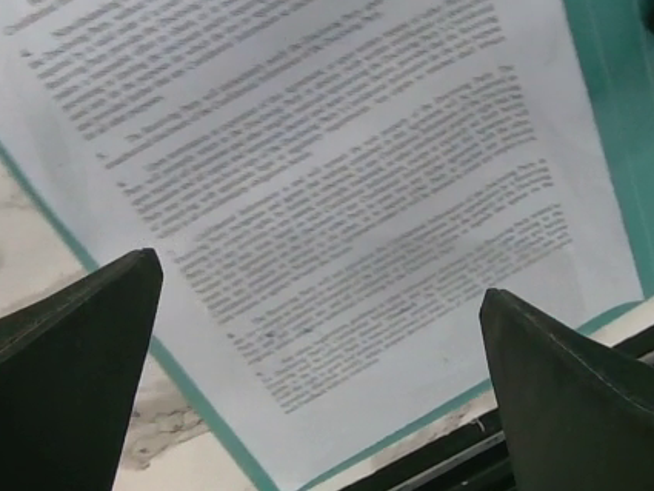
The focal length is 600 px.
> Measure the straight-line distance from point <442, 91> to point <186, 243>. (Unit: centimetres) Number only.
12.3
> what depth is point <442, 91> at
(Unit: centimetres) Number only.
24.6
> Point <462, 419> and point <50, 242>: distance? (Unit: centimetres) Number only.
22.1
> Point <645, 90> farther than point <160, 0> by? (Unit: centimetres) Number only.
5.7
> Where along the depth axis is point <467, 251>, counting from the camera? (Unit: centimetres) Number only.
28.0
